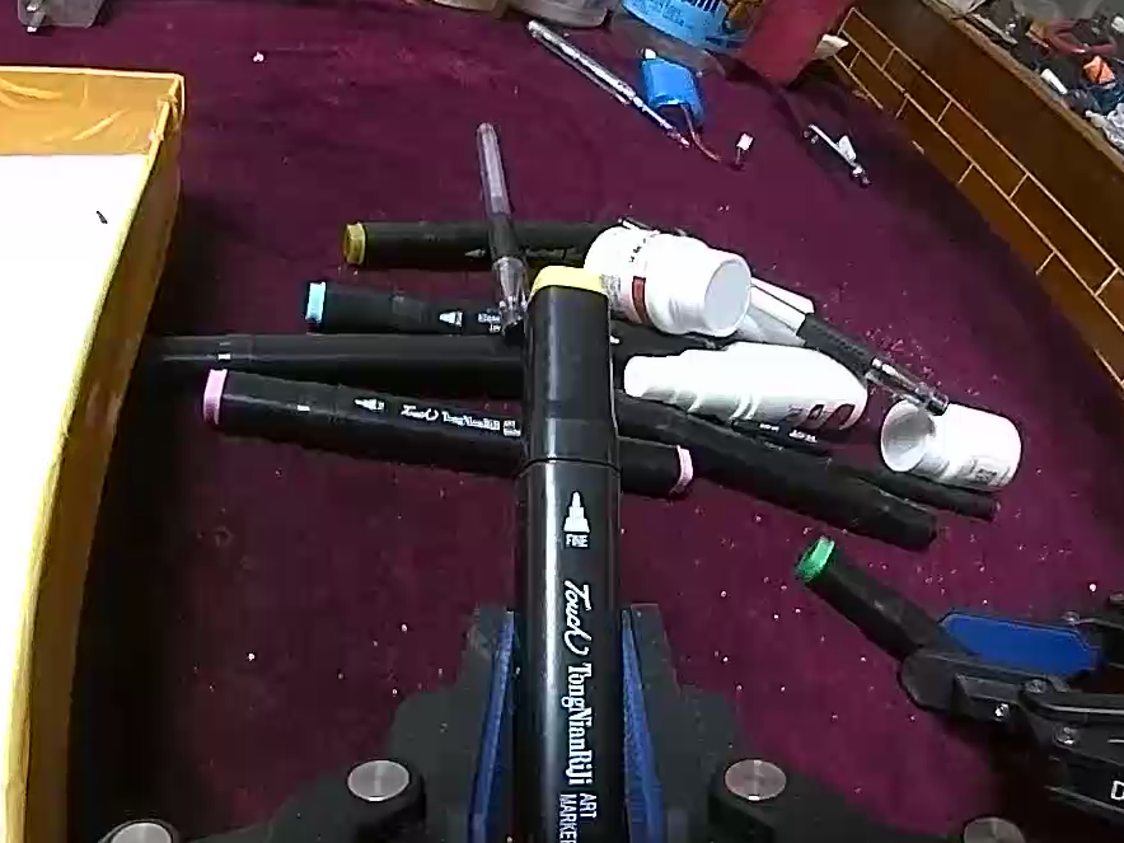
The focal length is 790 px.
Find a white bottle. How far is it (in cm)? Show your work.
Position in the image: (739, 382)
Edge pixels: (740, 419), (749, 343)
Size in pixels = sqrt((749 - 740)^2 + (419 - 343)^2) = 77 px
True size ≈ 2.8 cm
Distance from the camera = focal length * true size / size in pixels = 790 * 2.8 / 77 = 28.7 cm
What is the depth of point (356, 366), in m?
0.224
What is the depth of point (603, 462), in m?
0.125
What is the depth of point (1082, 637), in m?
0.221
